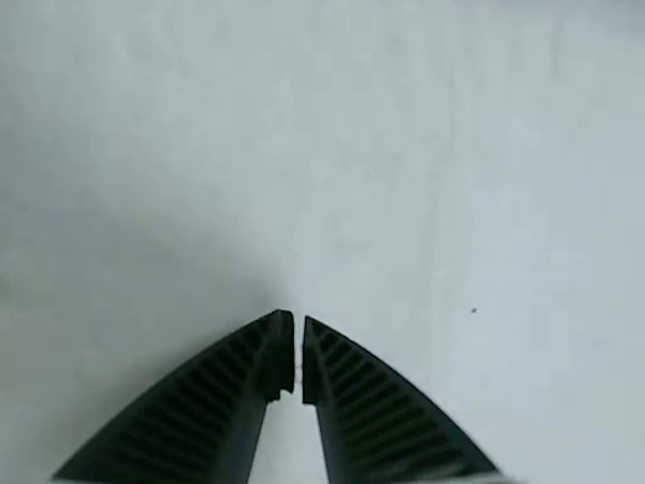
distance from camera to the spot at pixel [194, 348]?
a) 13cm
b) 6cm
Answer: a
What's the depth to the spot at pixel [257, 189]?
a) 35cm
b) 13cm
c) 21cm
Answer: b
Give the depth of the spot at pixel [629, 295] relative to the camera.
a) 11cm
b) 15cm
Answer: b
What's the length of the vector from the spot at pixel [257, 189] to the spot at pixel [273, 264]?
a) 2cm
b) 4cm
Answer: a
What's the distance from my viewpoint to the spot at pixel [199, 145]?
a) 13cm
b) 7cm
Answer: a
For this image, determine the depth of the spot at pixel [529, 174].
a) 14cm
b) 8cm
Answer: a
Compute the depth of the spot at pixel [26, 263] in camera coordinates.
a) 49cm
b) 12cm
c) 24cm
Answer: b
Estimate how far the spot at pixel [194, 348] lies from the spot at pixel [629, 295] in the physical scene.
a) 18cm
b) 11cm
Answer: b
